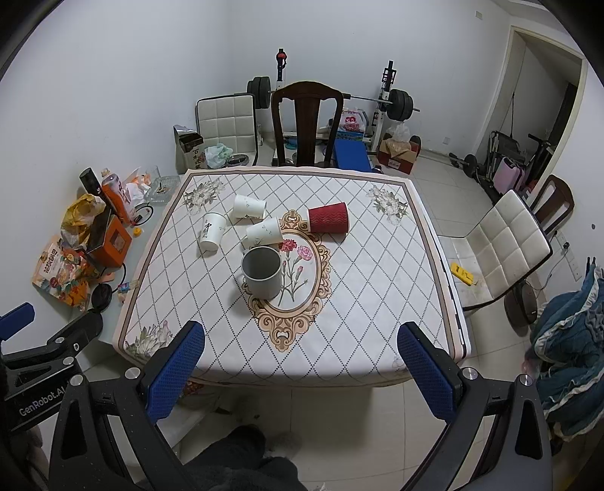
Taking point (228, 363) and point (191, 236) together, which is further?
point (191, 236)

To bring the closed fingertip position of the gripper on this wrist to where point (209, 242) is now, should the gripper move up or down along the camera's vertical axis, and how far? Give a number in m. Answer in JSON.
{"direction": "up", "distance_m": 0.070}

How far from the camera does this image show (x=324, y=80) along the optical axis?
5.884 feet

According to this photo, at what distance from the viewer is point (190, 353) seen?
9.4cm

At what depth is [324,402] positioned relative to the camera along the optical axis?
95.2 cm

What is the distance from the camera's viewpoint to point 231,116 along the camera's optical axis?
4.159 ft

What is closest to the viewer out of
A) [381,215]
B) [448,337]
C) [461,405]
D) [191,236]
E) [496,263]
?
[461,405]

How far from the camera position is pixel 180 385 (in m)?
0.08

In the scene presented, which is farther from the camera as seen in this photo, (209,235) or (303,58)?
(303,58)

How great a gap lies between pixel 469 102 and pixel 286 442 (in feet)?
11.31

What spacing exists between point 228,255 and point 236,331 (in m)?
0.21

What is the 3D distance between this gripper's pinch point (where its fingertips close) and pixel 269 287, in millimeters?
352

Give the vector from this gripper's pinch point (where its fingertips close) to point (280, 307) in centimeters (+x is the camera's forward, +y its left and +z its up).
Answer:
(38.4, 4.5, -7.8)

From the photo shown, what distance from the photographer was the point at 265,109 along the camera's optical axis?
6.458ft

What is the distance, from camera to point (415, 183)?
2.02 meters

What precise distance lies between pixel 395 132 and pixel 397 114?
7.97 inches

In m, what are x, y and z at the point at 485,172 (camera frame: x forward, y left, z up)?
(2.136, -2.376, 1.078)

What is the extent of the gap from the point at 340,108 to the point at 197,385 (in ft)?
4.96

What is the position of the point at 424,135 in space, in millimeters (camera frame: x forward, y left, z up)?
(2210, -1479, 1439)

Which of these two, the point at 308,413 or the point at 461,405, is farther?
the point at 308,413

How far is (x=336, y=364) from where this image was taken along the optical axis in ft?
1.45

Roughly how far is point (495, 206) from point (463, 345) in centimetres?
81.9

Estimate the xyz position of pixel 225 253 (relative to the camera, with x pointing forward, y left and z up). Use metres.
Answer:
(0.594, 0.198, 0.007)

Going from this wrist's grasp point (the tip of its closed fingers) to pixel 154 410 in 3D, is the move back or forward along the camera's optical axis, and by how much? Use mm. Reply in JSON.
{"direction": "back", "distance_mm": 72}

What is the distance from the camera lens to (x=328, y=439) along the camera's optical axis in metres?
0.83

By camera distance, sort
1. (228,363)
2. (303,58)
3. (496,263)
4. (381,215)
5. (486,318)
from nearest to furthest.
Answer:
1. (228,363)
2. (381,215)
3. (496,263)
4. (486,318)
5. (303,58)

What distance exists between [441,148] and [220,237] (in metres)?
2.95
